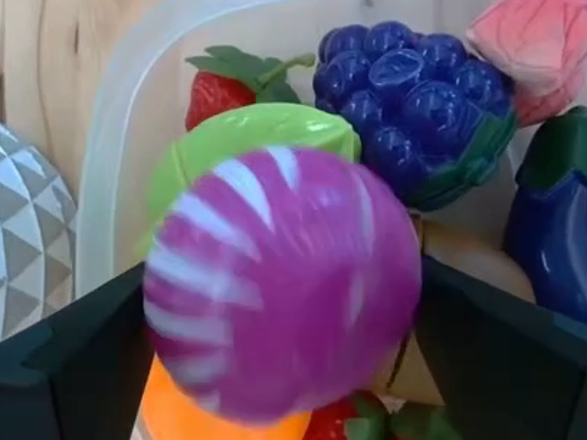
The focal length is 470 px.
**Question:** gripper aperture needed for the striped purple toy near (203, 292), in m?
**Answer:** 0.051m

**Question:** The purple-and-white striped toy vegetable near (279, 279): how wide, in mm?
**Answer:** 52mm

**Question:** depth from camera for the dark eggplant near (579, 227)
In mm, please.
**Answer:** 122mm

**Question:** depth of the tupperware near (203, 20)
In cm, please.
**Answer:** 18.2cm

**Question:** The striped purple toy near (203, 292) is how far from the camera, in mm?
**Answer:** 77mm

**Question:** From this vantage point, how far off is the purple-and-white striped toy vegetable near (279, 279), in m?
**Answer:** 0.076m

